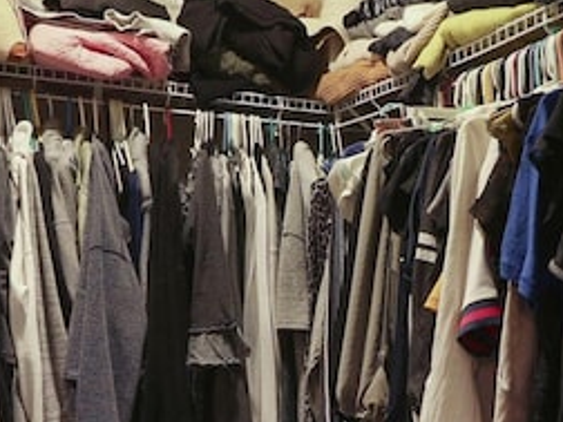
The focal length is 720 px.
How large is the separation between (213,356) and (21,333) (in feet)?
1.27

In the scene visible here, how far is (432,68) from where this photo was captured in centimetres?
158

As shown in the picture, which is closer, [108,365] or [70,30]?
[108,365]

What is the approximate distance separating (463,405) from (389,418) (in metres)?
0.21

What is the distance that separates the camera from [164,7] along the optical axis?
1998 millimetres

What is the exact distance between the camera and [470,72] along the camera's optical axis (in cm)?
153

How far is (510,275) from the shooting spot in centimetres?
93

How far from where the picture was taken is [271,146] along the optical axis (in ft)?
6.22

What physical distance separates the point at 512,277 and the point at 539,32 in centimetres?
67

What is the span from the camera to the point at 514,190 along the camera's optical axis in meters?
0.98

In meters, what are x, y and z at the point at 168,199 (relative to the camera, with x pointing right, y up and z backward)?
(-0.24, 0.02, -1.64)

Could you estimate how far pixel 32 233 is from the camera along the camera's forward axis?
1567 millimetres

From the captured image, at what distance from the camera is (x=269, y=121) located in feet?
6.47

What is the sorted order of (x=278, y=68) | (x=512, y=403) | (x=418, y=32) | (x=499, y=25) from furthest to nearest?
1. (x=278, y=68)
2. (x=418, y=32)
3. (x=499, y=25)
4. (x=512, y=403)

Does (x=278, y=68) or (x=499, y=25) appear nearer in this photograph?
(x=499, y=25)

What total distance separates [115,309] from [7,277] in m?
0.22

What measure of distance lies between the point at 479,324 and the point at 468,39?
0.74 m

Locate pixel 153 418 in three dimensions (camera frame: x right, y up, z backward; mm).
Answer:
(-269, -445, -1526)

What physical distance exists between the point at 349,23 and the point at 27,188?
40.5 inches

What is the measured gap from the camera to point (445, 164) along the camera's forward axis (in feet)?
3.85

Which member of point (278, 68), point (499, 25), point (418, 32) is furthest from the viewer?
point (278, 68)

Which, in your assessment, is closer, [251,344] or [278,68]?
[251,344]

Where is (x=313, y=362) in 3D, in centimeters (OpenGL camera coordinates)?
(7, -33, -154)
